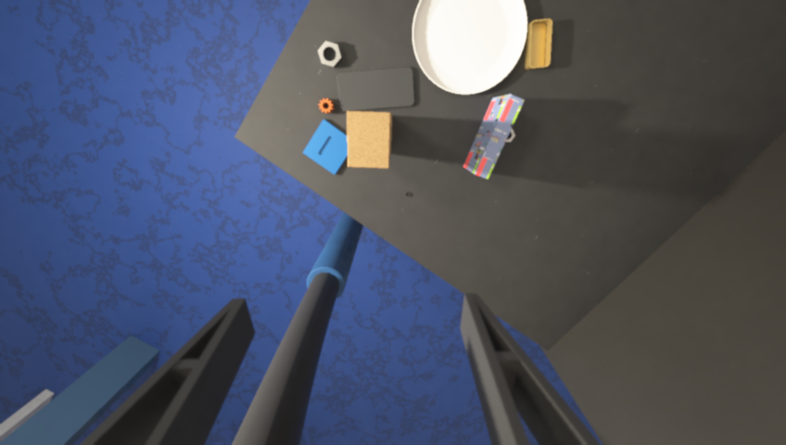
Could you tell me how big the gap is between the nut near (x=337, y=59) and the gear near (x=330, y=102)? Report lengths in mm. About 57 mm
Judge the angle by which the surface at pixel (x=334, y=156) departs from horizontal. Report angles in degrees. About 0 degrees
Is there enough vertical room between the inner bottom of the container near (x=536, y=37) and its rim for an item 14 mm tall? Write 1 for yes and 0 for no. 1
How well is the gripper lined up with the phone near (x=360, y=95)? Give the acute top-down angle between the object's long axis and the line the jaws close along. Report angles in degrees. About 4 degrees
